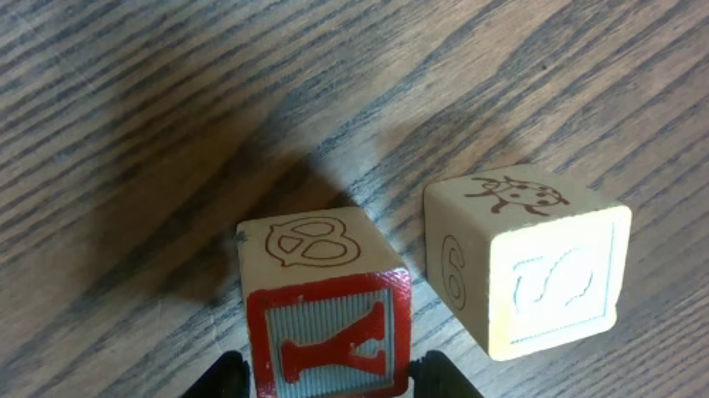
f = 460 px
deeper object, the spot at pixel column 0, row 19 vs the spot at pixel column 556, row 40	The spot at pixel column 556, row 40.
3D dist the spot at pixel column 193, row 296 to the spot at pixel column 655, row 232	12.8 cm.
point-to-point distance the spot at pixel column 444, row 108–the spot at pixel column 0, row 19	8.8 cm.
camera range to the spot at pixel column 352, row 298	8.1 cm.
